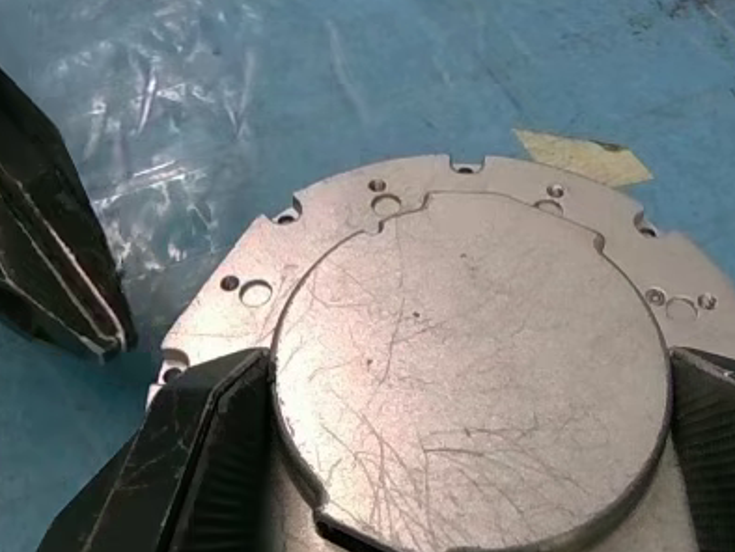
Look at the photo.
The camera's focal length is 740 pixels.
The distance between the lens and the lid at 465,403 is 9.3 cm.
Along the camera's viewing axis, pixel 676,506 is 9.0 cm out.
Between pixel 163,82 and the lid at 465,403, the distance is 15.9 cm.
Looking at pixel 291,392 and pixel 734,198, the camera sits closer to pixel 291,392.
